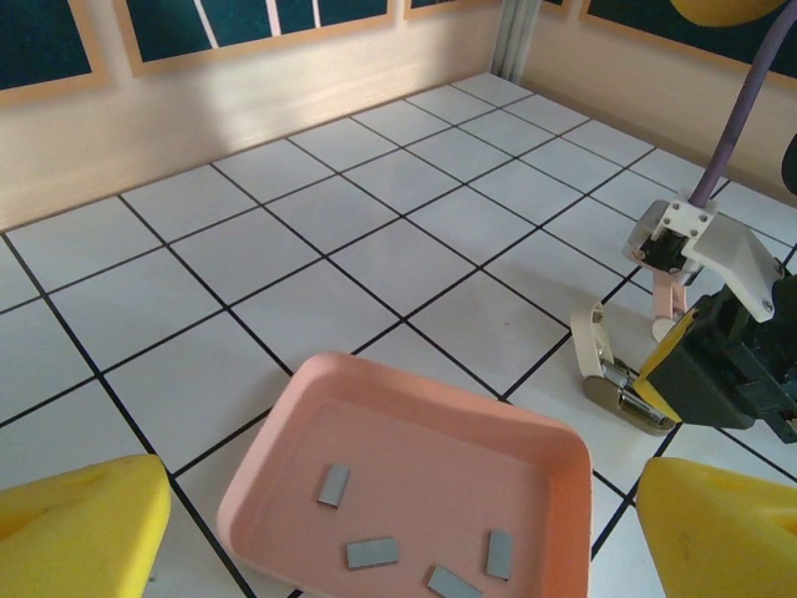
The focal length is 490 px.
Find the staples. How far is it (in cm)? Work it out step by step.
Location: (372, 552)
Edges: (346, 557), (398, 549)
Size in pixels = sqrt((398 - 346)^2 + (557 - 549)^2) = 53 px
Real size: about 2.9 cm
Distance from the camera = focal length * real size / size in pixels = 490 * 2.9 / 53 = 26.8 cm
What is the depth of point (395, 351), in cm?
37.6
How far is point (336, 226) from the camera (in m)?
0.479
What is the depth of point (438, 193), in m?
0.534
